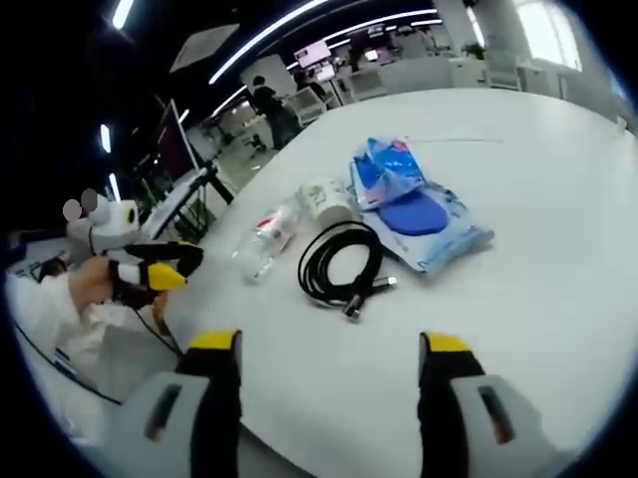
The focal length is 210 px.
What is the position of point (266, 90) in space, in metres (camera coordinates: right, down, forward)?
(-1.022, -2.509, 2.660)

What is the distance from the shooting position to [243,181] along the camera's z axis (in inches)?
131.66

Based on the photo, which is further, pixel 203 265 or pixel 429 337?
pixel 203 265

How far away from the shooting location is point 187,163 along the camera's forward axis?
47.1 cm

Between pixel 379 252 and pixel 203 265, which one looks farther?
pixel 203 265

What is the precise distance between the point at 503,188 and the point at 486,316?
0.652 ft

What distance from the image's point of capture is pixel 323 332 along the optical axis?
0.212m

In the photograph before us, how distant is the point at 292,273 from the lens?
11.43 inches

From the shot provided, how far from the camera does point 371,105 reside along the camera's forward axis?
2.520 feet

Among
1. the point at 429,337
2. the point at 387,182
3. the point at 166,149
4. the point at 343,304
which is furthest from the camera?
the point at 166,149

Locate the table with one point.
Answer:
[538, 289]

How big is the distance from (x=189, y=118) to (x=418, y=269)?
5894mm

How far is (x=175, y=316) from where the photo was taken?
353 mm

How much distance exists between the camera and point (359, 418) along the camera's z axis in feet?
0.441

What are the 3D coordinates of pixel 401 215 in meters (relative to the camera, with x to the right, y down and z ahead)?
(0.093, -0.034, 0.256)

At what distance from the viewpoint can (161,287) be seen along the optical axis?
17.3 cm

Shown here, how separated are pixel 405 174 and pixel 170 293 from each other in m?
0.601

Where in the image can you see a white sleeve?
(50, 309)

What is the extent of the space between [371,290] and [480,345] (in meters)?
0.128
